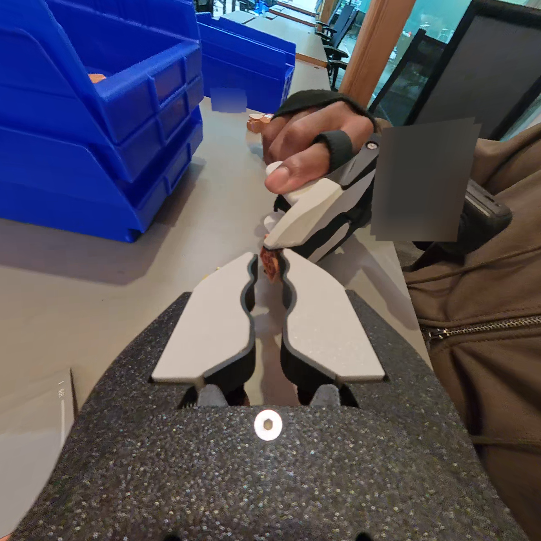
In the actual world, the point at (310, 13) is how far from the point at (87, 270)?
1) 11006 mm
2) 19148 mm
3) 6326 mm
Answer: 3
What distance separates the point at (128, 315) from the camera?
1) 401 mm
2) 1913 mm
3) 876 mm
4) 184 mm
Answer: 4
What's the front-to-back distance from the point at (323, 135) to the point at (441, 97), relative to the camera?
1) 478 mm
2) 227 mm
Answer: 1
